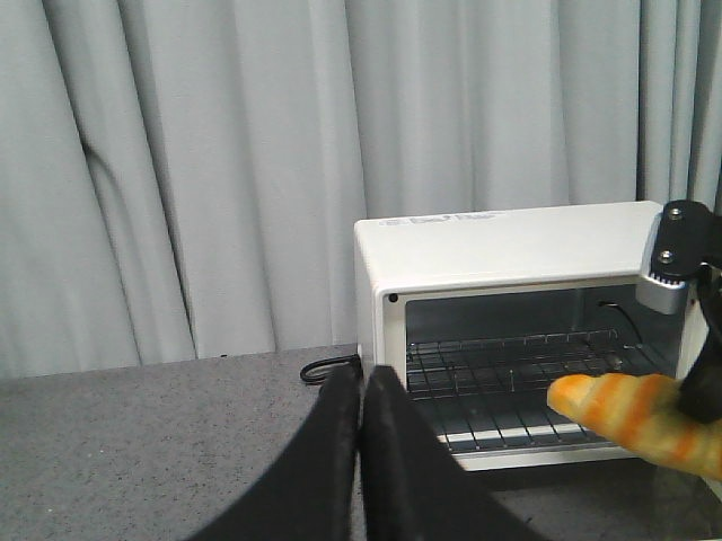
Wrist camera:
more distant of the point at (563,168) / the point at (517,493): point at (563,168)
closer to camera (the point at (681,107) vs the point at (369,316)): point at (369,316)
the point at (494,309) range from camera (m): 0.668
